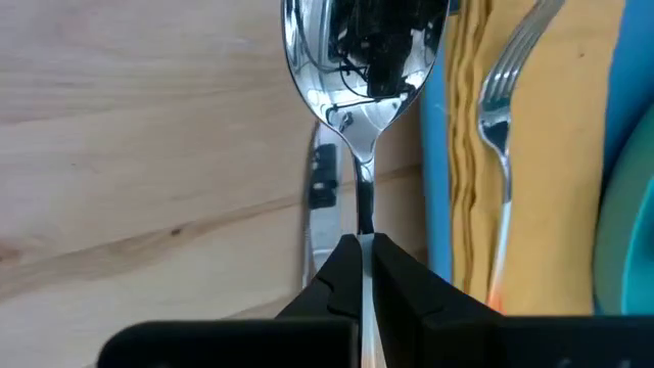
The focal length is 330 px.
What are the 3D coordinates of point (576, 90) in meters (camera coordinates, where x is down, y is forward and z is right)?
(-0.055, 0.183, 0.138)

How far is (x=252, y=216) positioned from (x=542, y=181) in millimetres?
166

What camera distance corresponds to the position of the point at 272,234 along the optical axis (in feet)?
0.488

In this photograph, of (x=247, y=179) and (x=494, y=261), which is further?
(x=494, y=261)

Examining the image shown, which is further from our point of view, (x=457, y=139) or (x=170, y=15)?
(x=457, y=139)

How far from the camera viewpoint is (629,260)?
200 millimetres

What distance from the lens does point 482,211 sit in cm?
17.5

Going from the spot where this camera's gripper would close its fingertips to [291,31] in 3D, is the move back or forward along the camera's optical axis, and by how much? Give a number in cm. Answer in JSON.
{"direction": "back", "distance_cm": 2.1}

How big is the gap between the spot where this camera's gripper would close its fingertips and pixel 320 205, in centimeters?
4.7

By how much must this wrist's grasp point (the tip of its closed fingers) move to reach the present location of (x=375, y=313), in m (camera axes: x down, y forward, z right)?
(0.016, -0.017, 0.003)

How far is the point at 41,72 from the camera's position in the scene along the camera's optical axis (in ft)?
0.343

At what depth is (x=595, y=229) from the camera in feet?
0.716

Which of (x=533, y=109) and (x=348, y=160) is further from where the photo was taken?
(x=533, y=109)

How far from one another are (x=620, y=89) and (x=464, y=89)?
5.16 inches

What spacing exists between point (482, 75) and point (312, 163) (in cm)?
8.6

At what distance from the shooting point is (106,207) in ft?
0.399

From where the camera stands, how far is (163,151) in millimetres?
124

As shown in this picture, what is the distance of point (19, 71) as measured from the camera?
0.337 feet

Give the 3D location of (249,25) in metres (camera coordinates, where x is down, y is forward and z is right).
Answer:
(-0.060, 0.123, -0.030)

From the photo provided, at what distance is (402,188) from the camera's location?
0.167 metres

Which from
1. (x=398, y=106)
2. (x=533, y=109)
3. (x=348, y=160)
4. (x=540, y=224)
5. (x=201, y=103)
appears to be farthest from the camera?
(x=540, y=224)

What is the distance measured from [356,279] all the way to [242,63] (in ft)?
0.307

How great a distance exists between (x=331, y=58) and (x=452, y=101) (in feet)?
0.257

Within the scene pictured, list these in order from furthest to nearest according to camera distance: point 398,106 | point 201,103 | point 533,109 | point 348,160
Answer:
point 533,109
point 348,160
point 201,103
point 398,106

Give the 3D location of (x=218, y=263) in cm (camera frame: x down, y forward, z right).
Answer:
(3.2, 14.3, -4.8)

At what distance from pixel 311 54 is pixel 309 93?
10 millimetres

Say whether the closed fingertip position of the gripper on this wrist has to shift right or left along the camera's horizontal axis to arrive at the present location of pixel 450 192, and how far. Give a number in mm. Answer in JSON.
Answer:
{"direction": "right", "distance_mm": 49}
